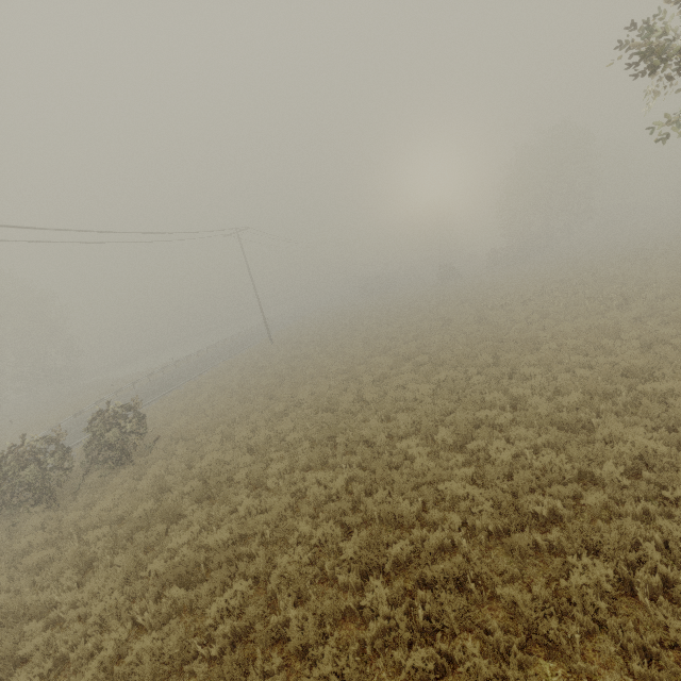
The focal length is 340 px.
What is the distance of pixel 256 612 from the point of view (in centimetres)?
599

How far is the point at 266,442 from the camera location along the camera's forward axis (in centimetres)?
1292

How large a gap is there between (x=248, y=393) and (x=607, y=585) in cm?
1840

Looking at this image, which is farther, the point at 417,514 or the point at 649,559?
the point at 417,514

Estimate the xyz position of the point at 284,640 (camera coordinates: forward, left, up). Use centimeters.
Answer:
(571, 94, -502)

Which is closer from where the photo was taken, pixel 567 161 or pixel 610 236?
pixel 567 161

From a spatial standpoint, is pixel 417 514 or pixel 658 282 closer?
pixel 417 514

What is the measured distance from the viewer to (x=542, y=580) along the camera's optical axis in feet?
17.3

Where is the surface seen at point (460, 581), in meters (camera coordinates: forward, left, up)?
(5.76, -2.02, -4.08)

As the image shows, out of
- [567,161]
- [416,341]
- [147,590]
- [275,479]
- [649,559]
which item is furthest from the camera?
[567,161]

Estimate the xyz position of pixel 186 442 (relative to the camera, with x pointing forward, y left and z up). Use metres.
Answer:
(14.67, 6.63, -4.38)

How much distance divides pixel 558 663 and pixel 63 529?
1247 centimetres

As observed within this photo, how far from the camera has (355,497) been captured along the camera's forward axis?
27.7 feet

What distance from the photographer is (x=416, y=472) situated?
8.58 m

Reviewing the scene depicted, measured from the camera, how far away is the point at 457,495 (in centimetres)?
759

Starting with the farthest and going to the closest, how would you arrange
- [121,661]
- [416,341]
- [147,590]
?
[416,341] > [147,590] > [121,661]

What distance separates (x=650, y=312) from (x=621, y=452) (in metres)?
11.1

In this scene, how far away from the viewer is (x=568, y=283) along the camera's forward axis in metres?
23.2

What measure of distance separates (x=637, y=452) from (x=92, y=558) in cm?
1347

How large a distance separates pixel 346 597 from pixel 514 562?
3.02 meters

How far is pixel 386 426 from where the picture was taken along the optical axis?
38.0 ft
